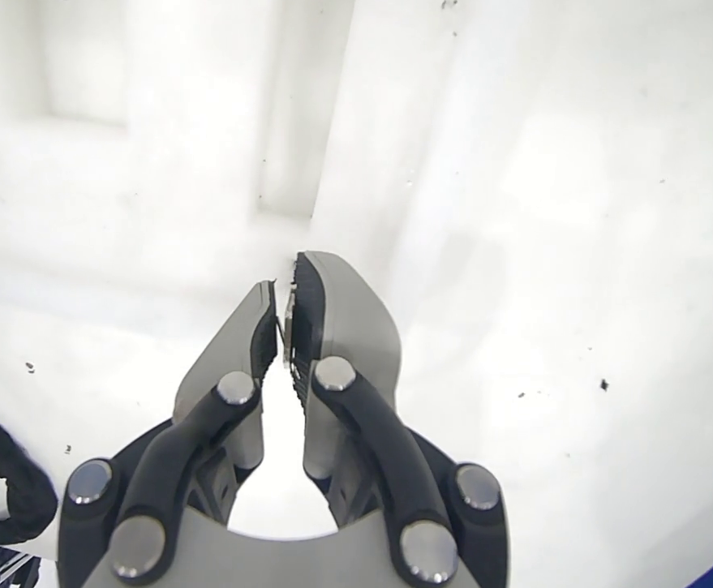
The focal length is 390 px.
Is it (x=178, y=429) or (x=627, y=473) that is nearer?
(x=178, y=429)

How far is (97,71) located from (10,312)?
0.170m

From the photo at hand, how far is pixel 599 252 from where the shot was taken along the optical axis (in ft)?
0.615

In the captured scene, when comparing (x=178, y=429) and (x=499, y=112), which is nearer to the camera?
(x=178, y=429)

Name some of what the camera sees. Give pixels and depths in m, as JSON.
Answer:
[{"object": "thin metal key", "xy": [289, 329], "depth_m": 0.122}]

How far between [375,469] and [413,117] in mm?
109

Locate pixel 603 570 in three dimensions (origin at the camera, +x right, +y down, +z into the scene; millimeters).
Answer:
(206, 230, 336)

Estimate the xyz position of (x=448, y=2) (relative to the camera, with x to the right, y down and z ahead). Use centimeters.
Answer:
(2.8, -8.8, 11.4)

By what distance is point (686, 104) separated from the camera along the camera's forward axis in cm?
15.4

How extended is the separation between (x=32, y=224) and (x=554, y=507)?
0.366 m

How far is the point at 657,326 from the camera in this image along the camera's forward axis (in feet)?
0.687

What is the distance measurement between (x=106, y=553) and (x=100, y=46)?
0.479 ft

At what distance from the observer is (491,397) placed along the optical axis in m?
0.234

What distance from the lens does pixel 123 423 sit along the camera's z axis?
0.815ft

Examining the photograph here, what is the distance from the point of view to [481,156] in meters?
0.163

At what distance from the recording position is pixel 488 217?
0.580ft

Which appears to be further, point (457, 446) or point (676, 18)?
point (457, 446)

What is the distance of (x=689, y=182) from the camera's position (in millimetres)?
171
